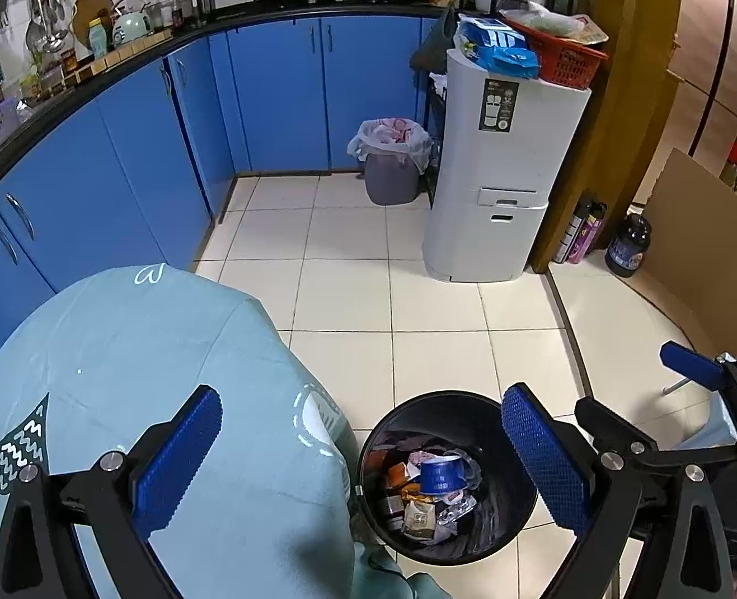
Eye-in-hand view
Depth of the black round bin at <502, 541> from the viewer? No need to be exact.
0.30 m

The white tall appliance at <508, 177>: less than 0.6 m from camera?
no

the grey lined bin at <393, 172> or the point at <469, 248> nearer to camera
the point at <469, 248>

Can you tell how far the blue cup at <441, 477> is from the camera? No need to be exact.
0.49 m

